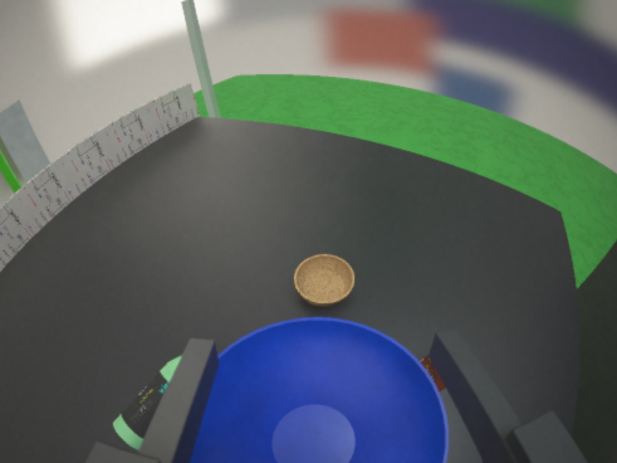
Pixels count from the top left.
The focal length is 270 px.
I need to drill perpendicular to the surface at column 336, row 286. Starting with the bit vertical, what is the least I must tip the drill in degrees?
0 degrees
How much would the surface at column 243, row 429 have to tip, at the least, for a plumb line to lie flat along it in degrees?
48 degrees
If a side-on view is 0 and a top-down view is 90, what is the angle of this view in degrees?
44 degrees
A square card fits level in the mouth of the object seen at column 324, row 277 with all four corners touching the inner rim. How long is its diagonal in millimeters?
67 mm
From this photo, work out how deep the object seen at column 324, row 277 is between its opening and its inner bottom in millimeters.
19 mm
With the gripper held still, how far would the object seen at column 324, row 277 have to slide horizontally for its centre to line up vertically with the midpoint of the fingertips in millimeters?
149 mm
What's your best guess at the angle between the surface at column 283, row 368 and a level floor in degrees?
45 degrees
